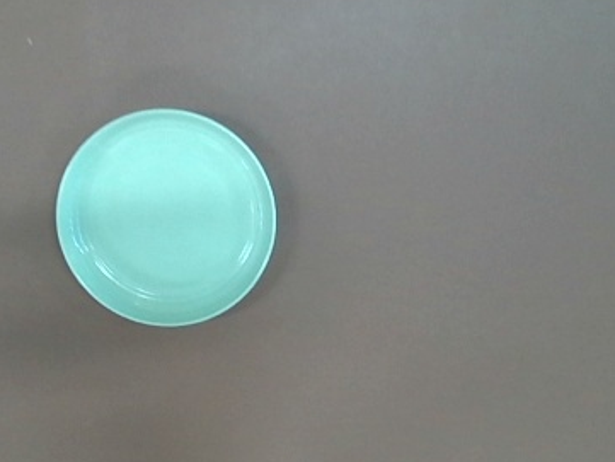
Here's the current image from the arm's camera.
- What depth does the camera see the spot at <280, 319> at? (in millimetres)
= 637
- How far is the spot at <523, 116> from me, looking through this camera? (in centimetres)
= 61.8
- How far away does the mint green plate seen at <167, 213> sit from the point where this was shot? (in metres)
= 0.603
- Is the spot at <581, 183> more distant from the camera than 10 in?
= Yes
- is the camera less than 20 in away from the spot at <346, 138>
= No
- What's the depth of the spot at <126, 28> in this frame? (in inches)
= 22.6
